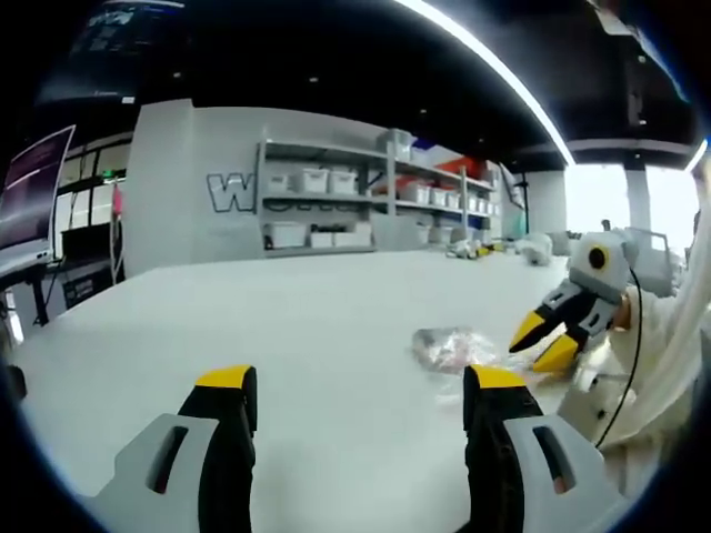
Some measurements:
**Question:** the depth at the big white table at (332,322)?
**Answer:** The depth is 0.3 m.

**Question:** closest to cam between pixel (413,429) and pixel (306,194)?
**Answer:** Pixel (413,429) sits closer.

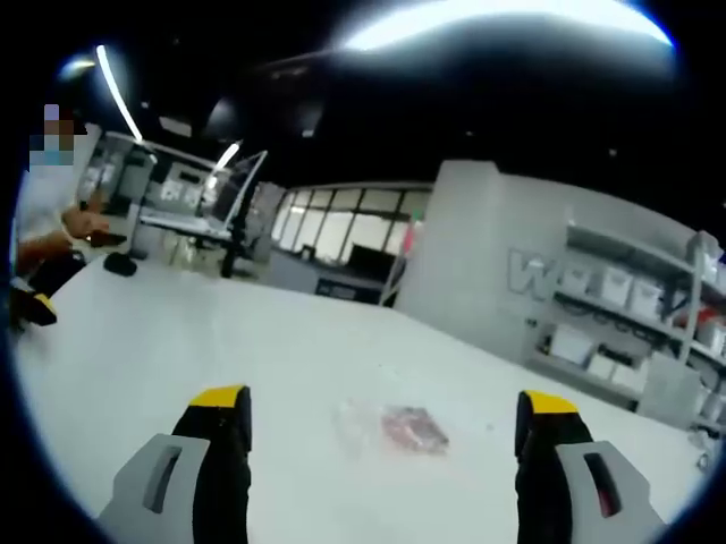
**Question:** the depth at pixel (559,283)?
**Answer:** The depth is 1.6 m.

**Question:** closest to cam between the resealable bag at (399,428) and pixel (255,185)?
**Answer:** The resealable bag at (399,428) sits closer.

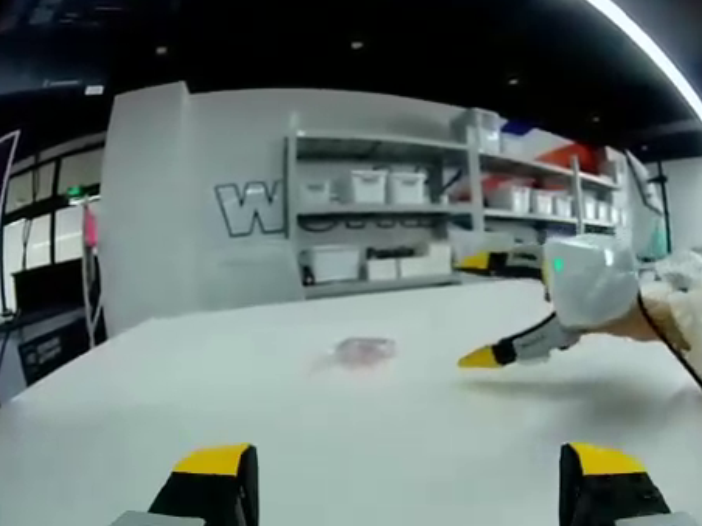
**Question:** the depth at pixel (480,169)?
**Answer:** The depth is 3.2 m.

**Question:** closest to cam between the big white table at (370,444) and pixel (238,148)?
**Answer:** The big white table at (370,444) sits closer.

